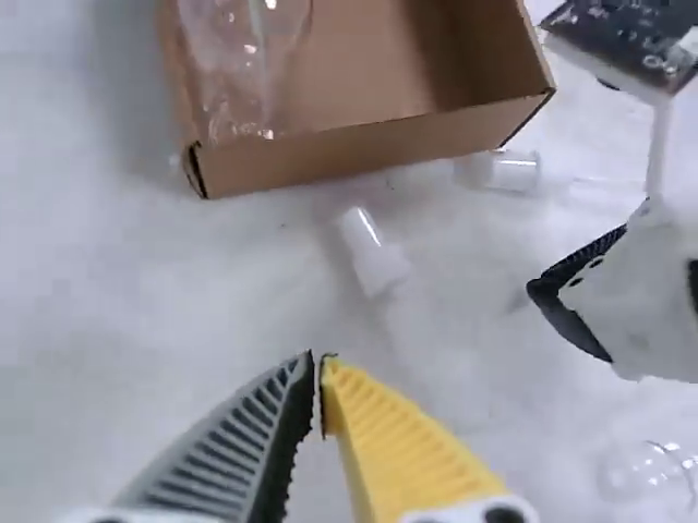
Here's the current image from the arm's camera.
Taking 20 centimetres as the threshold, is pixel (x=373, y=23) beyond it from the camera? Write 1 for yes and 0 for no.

1

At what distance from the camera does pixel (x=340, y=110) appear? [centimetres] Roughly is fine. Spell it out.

twenty-five centimetres

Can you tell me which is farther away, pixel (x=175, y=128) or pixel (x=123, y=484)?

pixel (x=175, y=128)

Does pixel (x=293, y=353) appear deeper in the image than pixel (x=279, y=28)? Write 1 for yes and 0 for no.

0

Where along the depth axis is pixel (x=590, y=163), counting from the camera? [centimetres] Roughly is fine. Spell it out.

twenty-seven centimetres

